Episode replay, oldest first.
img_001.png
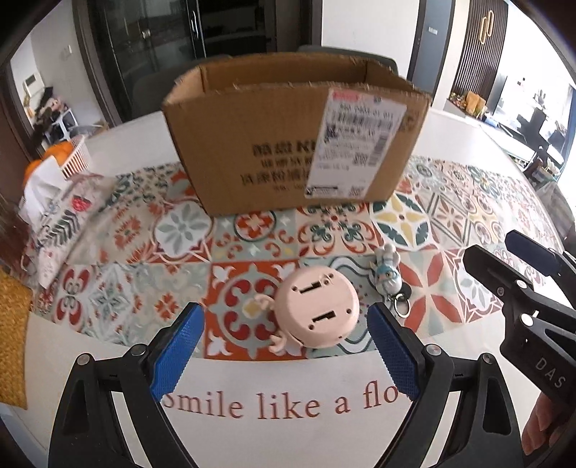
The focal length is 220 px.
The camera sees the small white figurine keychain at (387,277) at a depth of 19 centimetres.
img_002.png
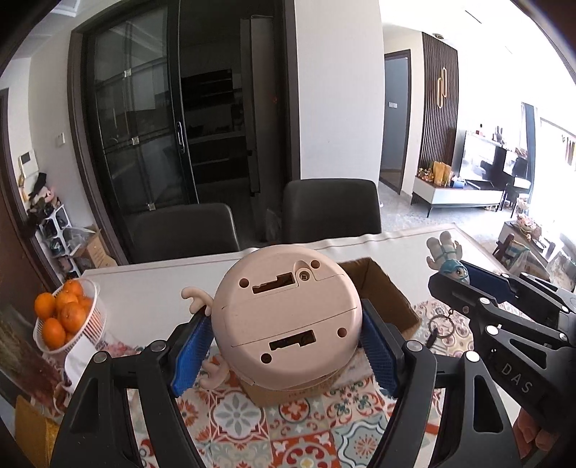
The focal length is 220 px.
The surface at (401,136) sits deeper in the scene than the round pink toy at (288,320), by 308 centimetres.
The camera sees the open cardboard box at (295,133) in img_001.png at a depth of 17 centimetres.
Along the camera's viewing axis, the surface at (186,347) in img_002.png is 7 centimetres out.
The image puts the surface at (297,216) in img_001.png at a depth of 26 centimetres.
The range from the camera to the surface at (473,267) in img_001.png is 10 centimetres.
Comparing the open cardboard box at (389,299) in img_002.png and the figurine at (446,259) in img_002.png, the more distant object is the open cardboard box.
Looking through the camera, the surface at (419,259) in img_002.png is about 57 centimetres away.
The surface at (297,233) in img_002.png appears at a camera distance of 82 centimetres.
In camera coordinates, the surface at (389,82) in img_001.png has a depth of 19 centimetres.
